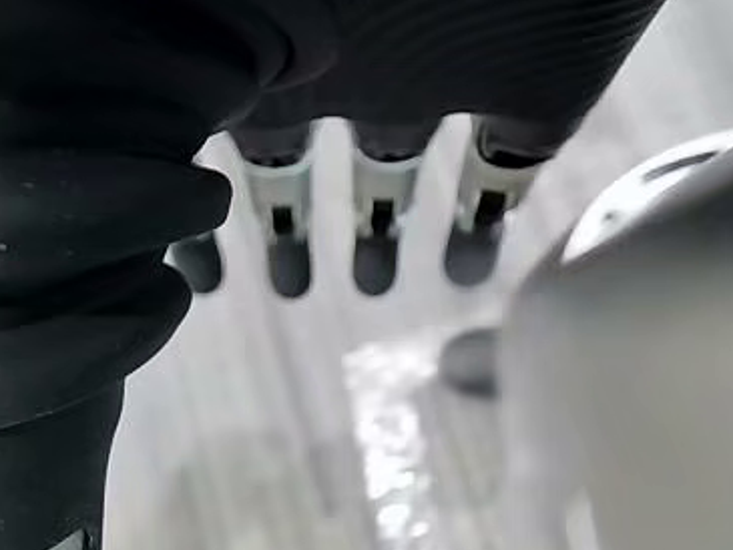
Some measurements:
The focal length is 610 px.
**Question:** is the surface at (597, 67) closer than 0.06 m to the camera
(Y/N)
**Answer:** N

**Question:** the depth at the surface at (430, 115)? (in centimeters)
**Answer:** 10

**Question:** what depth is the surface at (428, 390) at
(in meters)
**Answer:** 0.56

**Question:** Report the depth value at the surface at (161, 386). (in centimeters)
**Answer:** 57

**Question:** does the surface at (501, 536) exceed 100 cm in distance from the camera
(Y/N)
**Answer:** N

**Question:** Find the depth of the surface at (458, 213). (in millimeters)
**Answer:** 147

